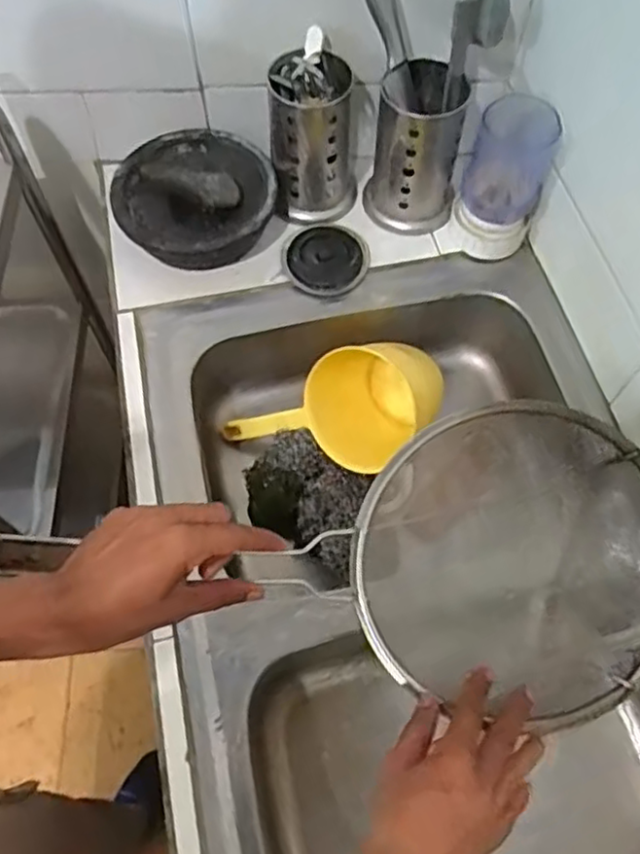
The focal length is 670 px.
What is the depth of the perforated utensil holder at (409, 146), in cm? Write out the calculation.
Opposite edges: (429, 58), (400, 233)
True size ≈ 21.0 cm
Apparent size = √((429 − 400)² + (233 − 58)²) = 177 px
Depth = focal length × true size ÷ apparent size = 670 × 21.0 ÷ 177 = 79.5 cm
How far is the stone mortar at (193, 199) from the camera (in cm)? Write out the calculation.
Opposite edges: (110, 199), (276, 199)
True size ≈ 20.3 cm
Apparent size = 276 − 110 = 166 px
Depth = focal length × true size ÷ apparent size = 670 × 20.3 ÷ 166 = 81.9 cm
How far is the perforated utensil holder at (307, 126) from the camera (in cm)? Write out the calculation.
Opposite edges: (302, 49), (308, 223)
True size ≈ 20.6 cm
Apparent size = √((308 − 302)² + (223 − 49)²) = 174 px
Depth = focal length × true size ÷ apparent size = 670 × 20.6 ÷ 174 = 79.3 cm
